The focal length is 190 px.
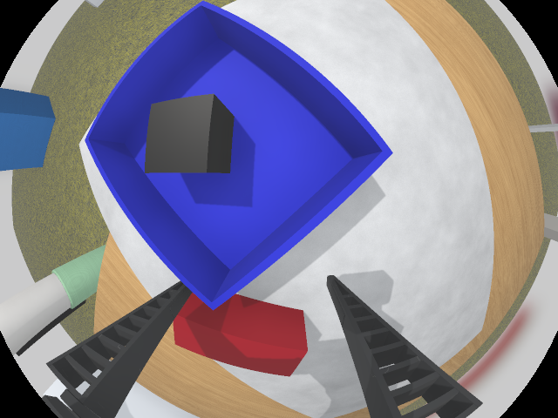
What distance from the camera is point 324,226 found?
14.5 centimetres

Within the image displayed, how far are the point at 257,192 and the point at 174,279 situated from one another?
0.122 metres

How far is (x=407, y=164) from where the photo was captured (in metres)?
0.134

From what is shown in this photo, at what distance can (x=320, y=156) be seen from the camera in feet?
0.437

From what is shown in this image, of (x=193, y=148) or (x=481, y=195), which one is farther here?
(x=481, y=195)

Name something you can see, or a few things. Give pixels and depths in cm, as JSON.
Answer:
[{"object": "tray", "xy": [268, 152], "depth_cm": 13.4}, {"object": "block", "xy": [243, 333], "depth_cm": 11.4}, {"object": "cube", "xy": [189, 136], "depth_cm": 9.0}]

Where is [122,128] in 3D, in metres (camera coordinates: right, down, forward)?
(-0.141, -0.073, 0.119)

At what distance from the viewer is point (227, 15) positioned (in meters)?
0.073

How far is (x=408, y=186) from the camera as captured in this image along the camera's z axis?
0.450ft

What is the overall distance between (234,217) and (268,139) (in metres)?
0.064

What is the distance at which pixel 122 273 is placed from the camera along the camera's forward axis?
166 mm

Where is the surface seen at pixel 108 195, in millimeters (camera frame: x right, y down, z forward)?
(-187, -15, 148)

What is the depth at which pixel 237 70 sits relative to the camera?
0.402ft

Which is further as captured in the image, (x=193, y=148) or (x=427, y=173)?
(x=427, y=173)

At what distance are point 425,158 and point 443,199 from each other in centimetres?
4.7

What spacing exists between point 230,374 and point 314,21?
430 millimetres

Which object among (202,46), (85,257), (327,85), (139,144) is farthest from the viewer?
(85,257)

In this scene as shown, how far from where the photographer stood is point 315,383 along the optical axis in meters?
0.187
